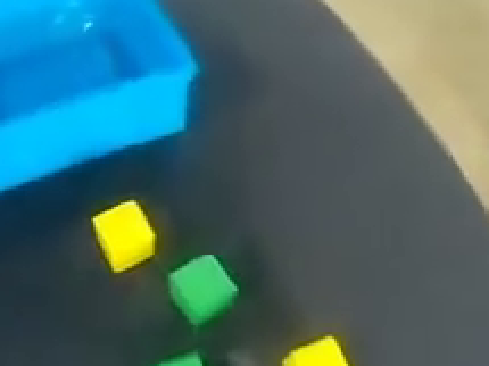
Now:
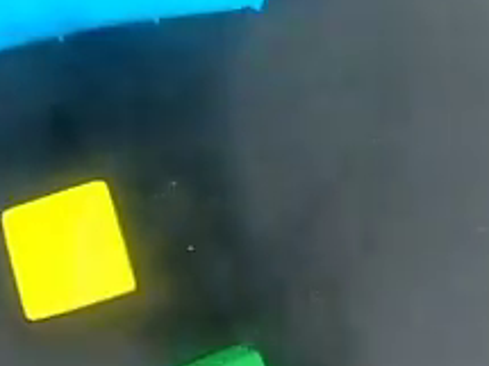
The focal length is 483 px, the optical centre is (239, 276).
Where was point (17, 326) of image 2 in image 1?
[90, 283]
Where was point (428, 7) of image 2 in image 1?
[257, 111]
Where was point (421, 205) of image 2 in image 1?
[270, 200]
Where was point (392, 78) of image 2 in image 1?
[243, 149]
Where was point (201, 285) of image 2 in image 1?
[173, 250]
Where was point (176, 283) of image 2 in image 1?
[162, 251]
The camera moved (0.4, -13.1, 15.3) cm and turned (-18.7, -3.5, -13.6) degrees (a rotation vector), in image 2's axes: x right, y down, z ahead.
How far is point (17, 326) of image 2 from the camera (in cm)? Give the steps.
Match in image 1: (90, 283)
Lens distortion: too large to triangulate
Depth by eye: about 14.1 cm
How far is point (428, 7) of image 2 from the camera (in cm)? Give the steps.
Match in image 1: (257, 111)
Lens distortion: too large to triangulate
Depth by eye: about 16.7 cm
